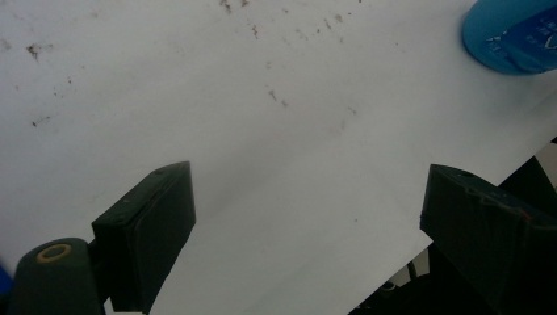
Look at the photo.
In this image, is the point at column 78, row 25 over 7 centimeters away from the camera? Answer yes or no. yes
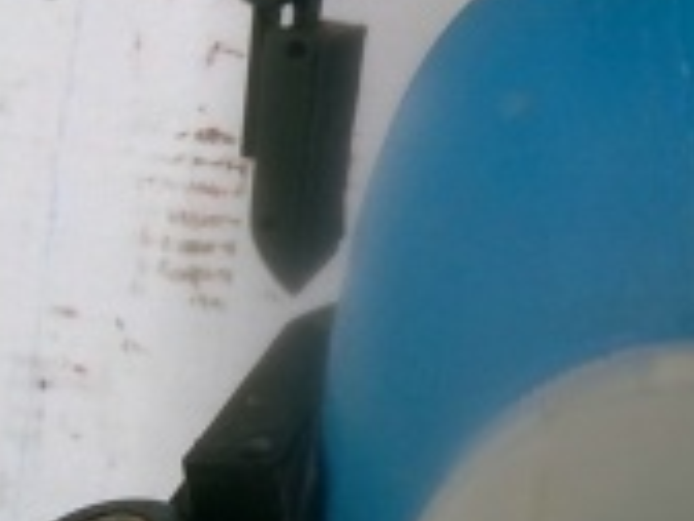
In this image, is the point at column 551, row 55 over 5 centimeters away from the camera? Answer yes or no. yes
